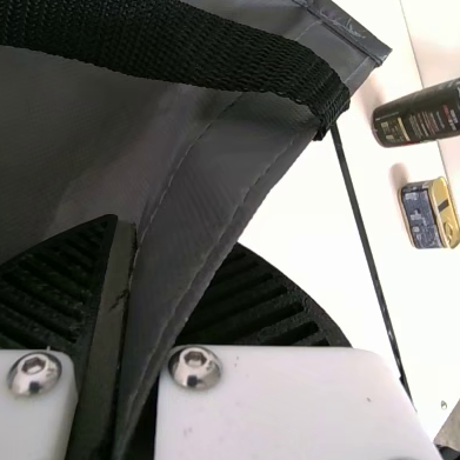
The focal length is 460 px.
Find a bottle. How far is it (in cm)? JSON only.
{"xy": [453, 107], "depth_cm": 55.9}
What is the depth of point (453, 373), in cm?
68.6
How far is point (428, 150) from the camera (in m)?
0.75
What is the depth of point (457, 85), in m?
0.56
